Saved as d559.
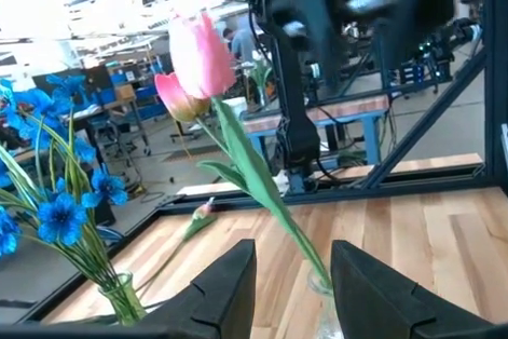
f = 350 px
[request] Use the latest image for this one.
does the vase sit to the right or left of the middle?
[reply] left
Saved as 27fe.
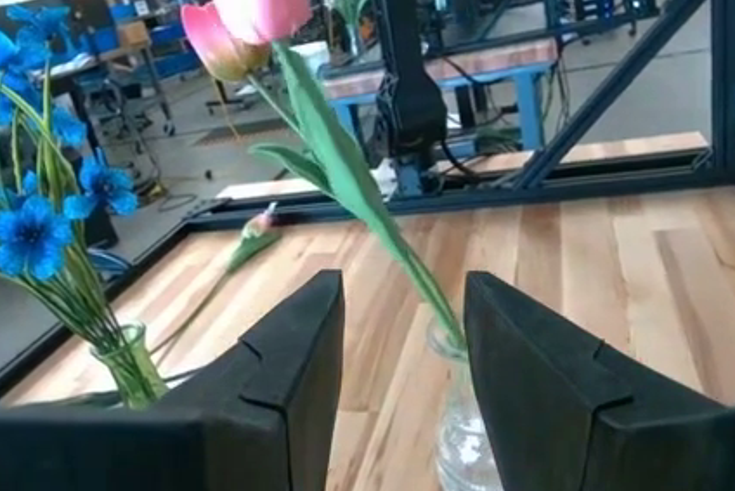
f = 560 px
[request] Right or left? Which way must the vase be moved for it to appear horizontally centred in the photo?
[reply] right
